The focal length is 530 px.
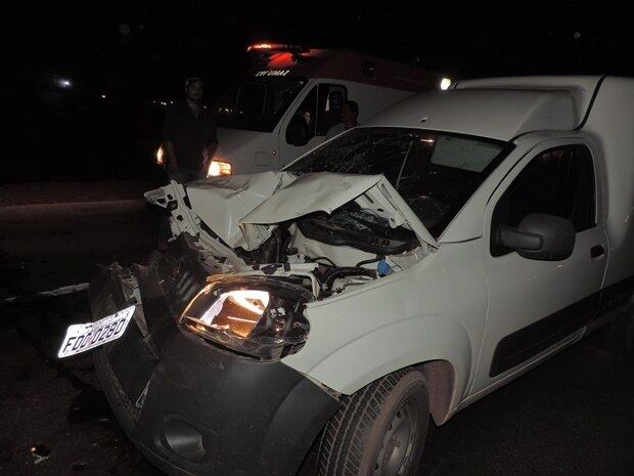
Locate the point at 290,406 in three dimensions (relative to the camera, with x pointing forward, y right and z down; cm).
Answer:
(194, -10, 62)

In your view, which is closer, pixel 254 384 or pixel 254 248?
pixel 254 384

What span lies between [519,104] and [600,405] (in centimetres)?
205

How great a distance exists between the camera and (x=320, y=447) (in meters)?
2.22

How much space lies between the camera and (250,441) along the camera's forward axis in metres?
1.92

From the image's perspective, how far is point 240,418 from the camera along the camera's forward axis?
192cm

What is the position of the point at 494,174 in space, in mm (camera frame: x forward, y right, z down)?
(2646, 893, -319)

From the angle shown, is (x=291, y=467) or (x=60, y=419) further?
(x=60, y=419)

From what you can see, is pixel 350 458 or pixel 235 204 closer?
pixel 350 458

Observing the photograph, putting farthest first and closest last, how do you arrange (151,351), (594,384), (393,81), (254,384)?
(393,81) → (594,384) → (151,351) → (254,384)

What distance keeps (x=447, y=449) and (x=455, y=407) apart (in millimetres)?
489

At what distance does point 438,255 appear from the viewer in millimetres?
2359

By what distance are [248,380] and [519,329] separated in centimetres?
155

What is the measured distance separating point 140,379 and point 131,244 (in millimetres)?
4304

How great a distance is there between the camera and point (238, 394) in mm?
1931

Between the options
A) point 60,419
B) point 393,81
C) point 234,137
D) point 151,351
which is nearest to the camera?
point 151,351

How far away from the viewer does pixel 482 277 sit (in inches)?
97.8

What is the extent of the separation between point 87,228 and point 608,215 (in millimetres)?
6136

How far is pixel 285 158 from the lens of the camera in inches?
268

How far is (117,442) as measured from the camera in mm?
2840

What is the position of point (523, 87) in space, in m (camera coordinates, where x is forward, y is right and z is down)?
(3.79, 1.48, -1.08)

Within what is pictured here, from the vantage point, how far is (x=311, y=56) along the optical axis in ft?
24.1

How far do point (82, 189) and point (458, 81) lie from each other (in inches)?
272
